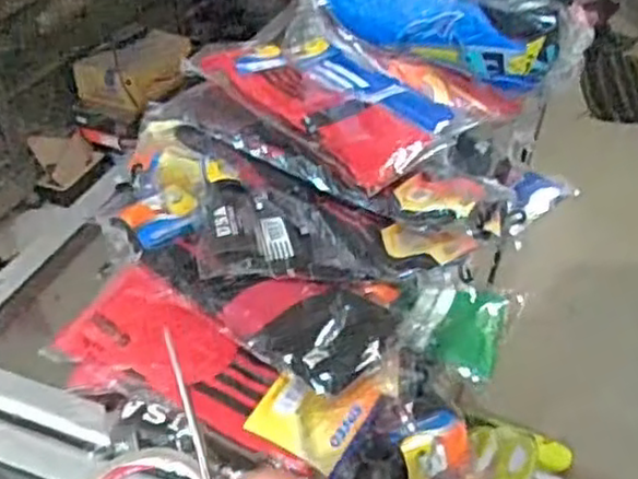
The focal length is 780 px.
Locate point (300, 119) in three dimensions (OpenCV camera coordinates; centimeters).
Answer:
(-1.5, -10.1, 65.7)

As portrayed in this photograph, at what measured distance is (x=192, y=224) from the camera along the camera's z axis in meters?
0.628

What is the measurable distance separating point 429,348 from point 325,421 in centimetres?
12.2

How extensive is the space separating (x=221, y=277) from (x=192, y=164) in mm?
162

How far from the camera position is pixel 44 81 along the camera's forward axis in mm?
2343

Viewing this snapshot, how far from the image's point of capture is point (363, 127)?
0.653 metres

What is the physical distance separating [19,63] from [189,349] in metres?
1.992

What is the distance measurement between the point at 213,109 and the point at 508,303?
293mm

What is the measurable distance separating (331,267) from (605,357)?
6.171 feet

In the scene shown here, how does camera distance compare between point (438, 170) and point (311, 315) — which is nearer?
point (311, 315)

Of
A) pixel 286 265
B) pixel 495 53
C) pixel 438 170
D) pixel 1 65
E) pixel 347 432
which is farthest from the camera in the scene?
pixel 1 65

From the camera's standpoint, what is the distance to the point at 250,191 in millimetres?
637

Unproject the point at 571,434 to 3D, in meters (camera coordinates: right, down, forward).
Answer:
(0.759, 0.585, 2.325)

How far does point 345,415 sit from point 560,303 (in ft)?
6.440

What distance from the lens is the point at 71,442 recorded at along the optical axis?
21.47 inches

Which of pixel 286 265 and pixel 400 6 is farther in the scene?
pixel 400 6

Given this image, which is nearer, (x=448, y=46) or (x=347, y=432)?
(x=347, y=432)

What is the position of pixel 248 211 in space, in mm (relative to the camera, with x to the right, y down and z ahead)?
(-55, -22, 614)

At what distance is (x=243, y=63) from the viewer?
703mm

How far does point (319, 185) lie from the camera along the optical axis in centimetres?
62.7

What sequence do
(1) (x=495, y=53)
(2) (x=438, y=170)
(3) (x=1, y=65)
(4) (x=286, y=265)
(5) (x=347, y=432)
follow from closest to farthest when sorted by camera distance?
(5) (x=347, y=432) → (4) (x=286, y=265) → (2) (x=438, y=170) → (1) (x=495, y=53) → (3) (x=1, y=65)

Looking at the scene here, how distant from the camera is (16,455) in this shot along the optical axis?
1.732ft

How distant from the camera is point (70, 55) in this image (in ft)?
7.731
